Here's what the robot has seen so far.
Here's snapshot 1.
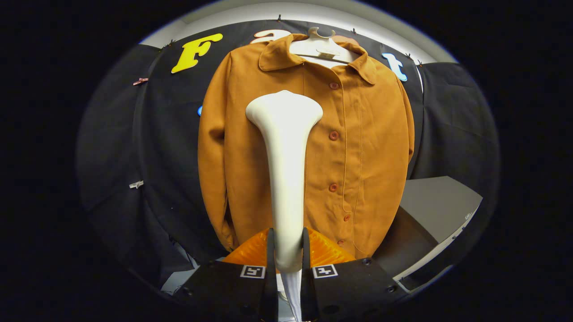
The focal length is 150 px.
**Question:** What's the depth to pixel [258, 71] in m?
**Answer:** 0.189

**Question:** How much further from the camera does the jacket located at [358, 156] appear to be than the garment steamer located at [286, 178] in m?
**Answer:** 0.096

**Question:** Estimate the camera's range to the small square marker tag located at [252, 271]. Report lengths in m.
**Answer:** 0.061

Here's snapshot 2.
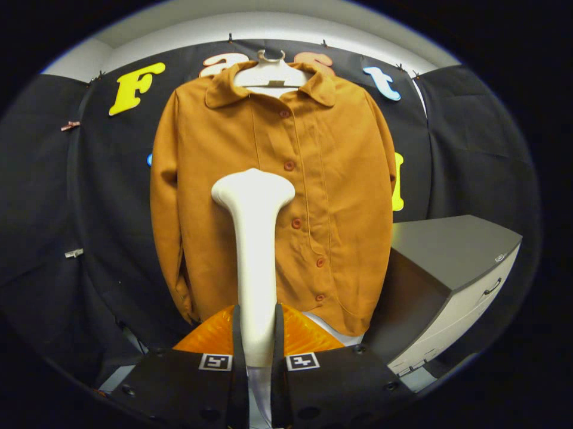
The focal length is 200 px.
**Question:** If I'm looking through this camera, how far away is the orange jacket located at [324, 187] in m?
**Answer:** 0.294

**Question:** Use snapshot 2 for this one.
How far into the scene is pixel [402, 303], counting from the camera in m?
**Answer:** 0.258

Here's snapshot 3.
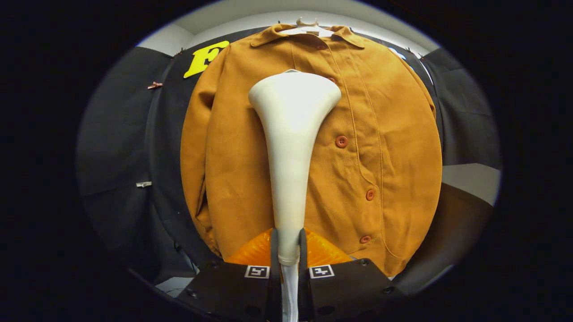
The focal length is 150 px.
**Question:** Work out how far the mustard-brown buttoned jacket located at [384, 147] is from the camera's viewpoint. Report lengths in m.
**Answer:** 0.153

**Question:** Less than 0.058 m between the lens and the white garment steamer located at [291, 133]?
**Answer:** no

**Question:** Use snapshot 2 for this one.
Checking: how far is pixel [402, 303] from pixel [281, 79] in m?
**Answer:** 0.497

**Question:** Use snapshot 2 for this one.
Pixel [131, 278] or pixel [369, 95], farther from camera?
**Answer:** pixel [131, 278]

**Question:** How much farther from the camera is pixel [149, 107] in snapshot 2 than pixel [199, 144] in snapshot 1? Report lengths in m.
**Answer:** 0.309

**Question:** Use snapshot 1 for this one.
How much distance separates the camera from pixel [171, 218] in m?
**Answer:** 0.678

